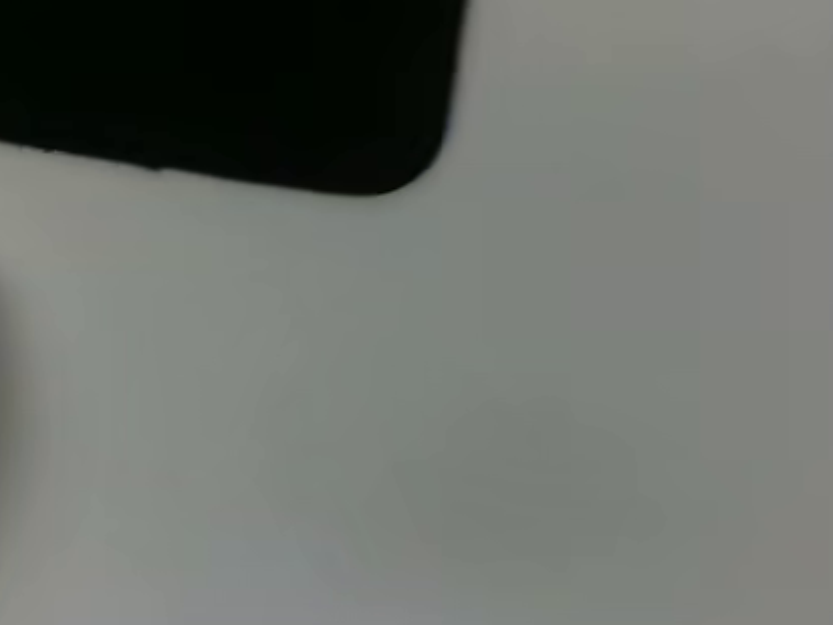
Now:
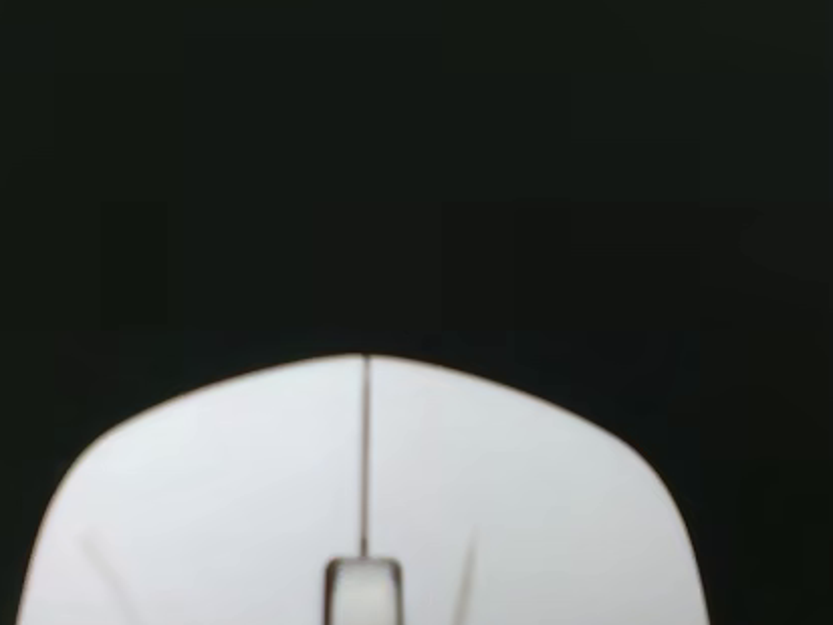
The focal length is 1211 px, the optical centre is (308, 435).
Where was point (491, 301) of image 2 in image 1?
out of view
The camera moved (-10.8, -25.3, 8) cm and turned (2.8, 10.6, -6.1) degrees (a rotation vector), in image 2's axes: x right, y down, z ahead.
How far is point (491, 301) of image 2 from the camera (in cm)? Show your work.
Same point in image 1: out of view, so can't triangulate
Estimated depth ≈ 15.7 cm
